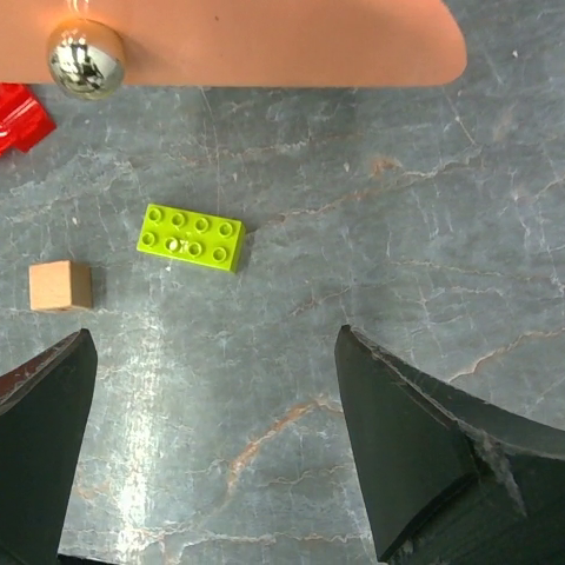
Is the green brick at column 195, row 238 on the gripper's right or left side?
Confirmed: left.
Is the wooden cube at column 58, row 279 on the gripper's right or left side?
Confirmed: left.
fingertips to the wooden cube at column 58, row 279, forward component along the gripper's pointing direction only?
127 mm from the fingertips.
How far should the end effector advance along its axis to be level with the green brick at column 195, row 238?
144 mm forward.
